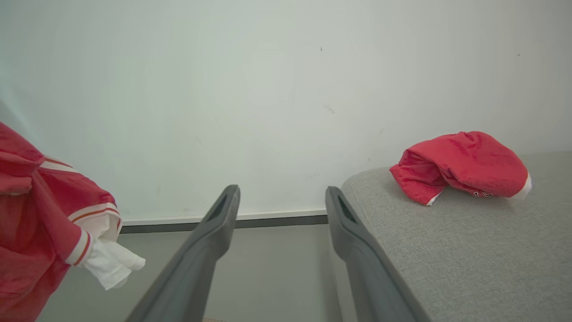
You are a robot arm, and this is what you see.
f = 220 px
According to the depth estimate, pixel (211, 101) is 65.2cm from the camera.
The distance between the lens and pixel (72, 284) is 69.3cm.
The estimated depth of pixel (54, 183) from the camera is 23.4cm.
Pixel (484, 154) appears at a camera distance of 29.3cm.
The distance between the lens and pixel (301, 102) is 64.3cm.
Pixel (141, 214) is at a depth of 85.9cm.
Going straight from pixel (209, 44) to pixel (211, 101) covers 14.9cm.
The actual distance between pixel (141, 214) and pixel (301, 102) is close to 74.9cm.
